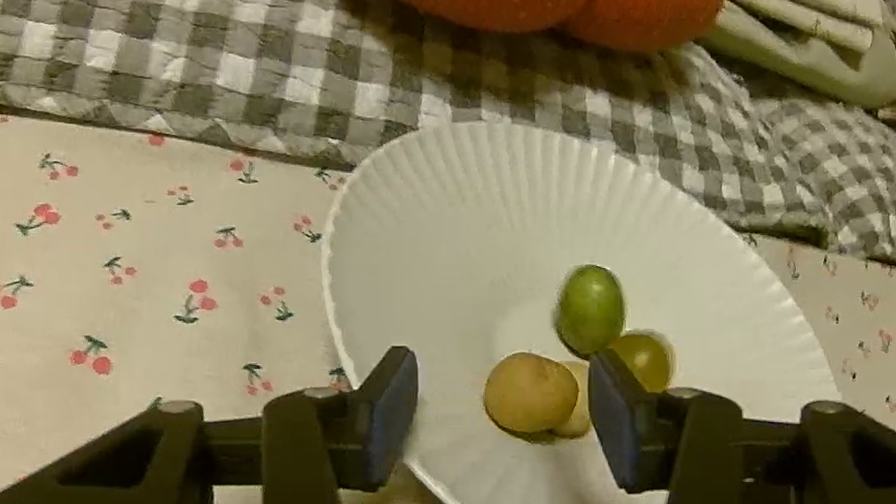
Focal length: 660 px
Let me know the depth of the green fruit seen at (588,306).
Roughly 24.3 centimetres from the viewpoint.
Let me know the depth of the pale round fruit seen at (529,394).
Roughly 20.6 centimetres from the viewpoint.
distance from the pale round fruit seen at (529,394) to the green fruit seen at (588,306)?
Roughly 4.9 centimetres in a straight line.
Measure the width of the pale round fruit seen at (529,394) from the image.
Maybe 3.0 centimetres.
